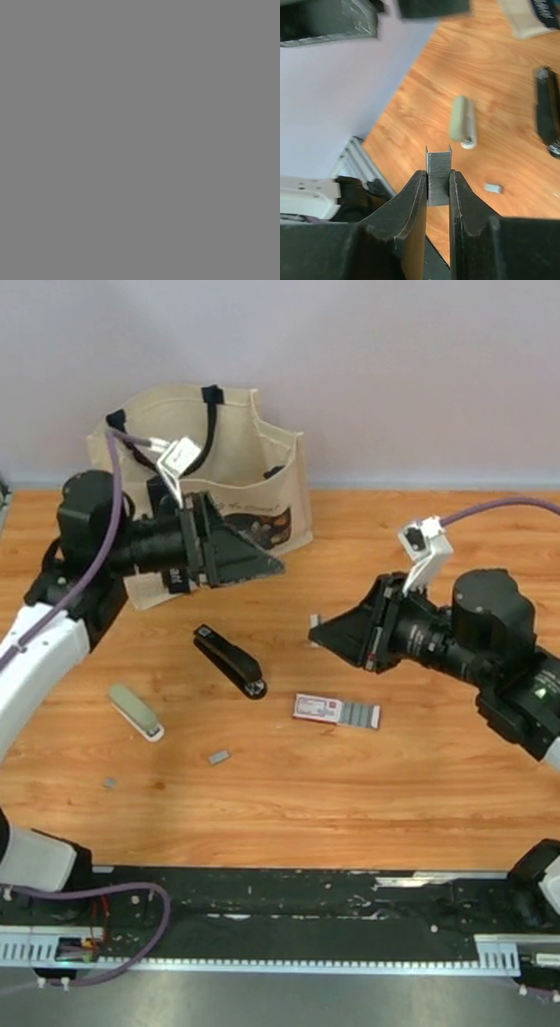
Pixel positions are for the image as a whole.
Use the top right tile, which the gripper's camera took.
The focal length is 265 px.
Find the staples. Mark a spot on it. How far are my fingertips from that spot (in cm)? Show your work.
Where the fingertips would meet: pixel (425, 177), depth ≈ 14.9 cm
Staples: pixel (438, 176), depth ≈ 13.7 cm
Ahead = object depth - fingertip depth = 13.7 - 14.9 = -1.2 cm
Right of the fingertips ≈ 0.7 cm
Down from the fingertips ≈ -0.2 cm
Total distance = sqrt(ahead^2 + right^2 + down^2) = sqrt((-1.2)^2 + 0.7^2 + (-0.2)^2) = 1.4 cm
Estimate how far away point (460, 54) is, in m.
0.627
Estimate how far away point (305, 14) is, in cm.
15.4
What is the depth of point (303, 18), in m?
0.157
